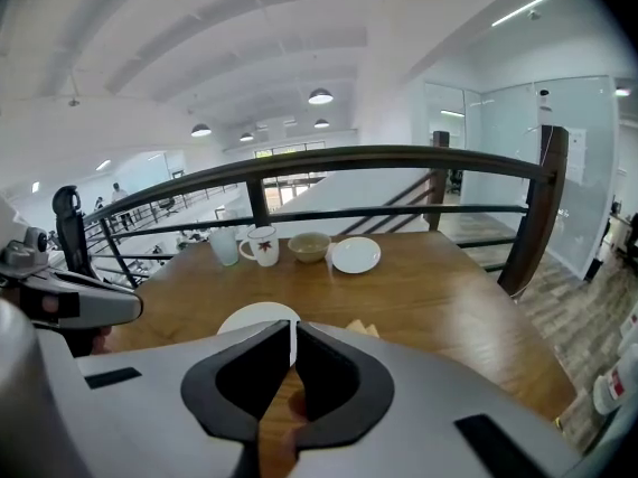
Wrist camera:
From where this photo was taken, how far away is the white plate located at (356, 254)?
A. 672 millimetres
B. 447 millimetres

B. 447 millimetres

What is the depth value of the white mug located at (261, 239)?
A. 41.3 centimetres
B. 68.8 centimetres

A. 41.3 centimetres

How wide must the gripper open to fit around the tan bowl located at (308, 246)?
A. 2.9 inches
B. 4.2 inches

B. 4.2 inches

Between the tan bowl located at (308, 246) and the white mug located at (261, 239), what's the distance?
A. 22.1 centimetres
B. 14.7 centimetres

B. 14.7 centimetres

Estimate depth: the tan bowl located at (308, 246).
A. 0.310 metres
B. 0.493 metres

B. 0.493 metres

